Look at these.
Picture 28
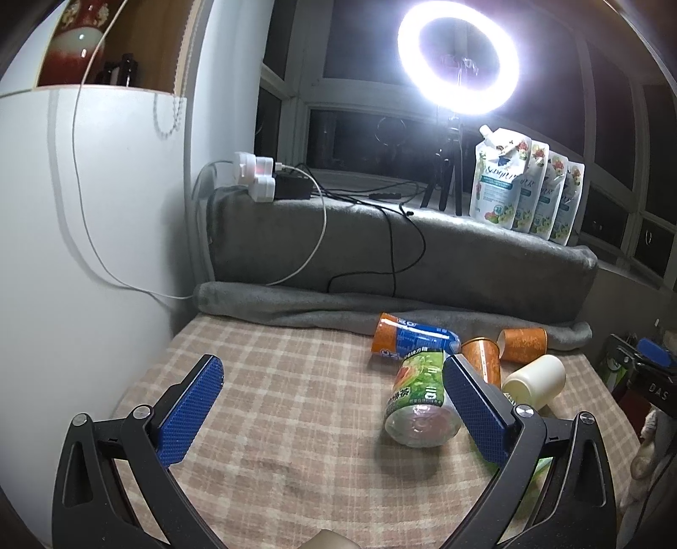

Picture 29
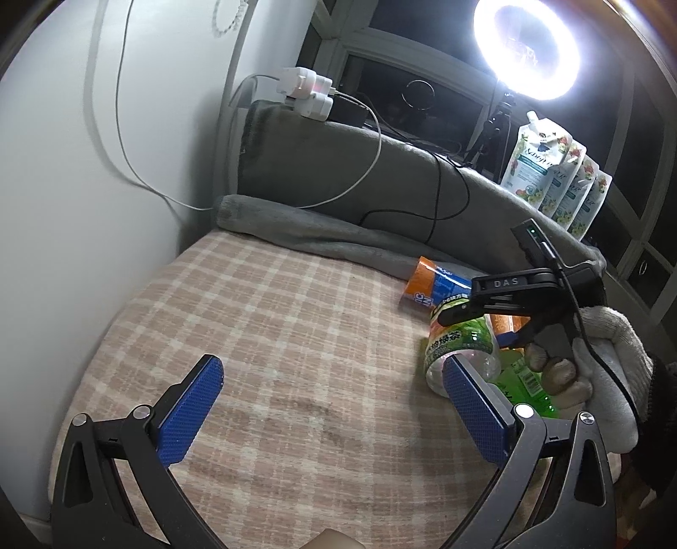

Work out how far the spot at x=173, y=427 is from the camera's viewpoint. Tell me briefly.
Somewhere near 0.062 metres.
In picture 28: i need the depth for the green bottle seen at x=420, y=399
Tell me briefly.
It's 0.220 metres away.
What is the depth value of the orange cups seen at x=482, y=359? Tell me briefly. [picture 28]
Around 0.296 metres.
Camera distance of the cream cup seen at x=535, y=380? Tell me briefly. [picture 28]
Maybe 0.245 metres.
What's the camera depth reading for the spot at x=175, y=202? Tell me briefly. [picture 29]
Around 0.320 metres.
